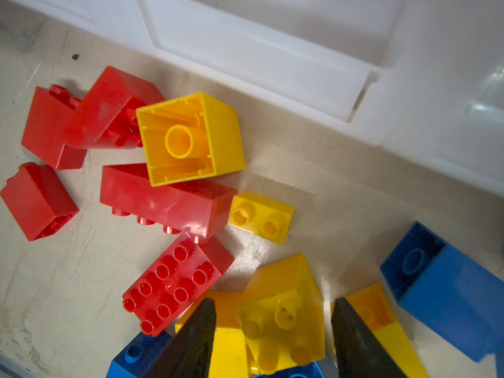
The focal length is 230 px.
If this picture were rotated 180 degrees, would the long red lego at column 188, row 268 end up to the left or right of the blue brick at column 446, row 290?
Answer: right
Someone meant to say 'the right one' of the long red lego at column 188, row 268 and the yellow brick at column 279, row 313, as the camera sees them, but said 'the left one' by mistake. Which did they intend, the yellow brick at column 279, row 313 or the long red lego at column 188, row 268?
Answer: the yellow brick
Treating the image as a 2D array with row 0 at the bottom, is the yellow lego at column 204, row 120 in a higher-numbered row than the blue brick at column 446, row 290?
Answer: yes
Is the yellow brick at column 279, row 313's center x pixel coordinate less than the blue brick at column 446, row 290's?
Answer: yes
